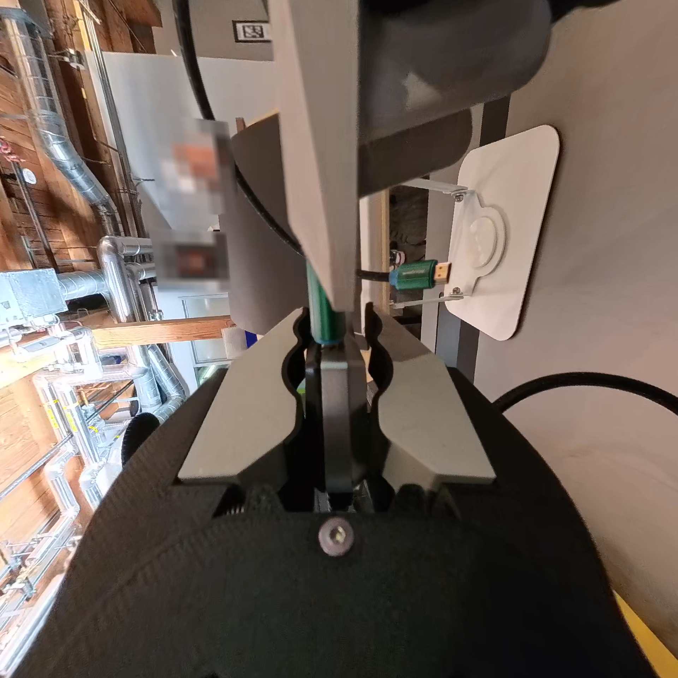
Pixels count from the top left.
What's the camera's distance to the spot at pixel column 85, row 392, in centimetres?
322.3 centimetres
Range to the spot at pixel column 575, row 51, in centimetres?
24.3 centimetres
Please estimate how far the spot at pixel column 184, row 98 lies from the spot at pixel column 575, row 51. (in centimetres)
490.5 centimetres
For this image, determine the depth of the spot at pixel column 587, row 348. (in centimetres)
25.8 centimetres
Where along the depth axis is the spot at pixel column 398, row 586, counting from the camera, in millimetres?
43 millimetres
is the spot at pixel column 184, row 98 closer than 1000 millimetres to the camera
no
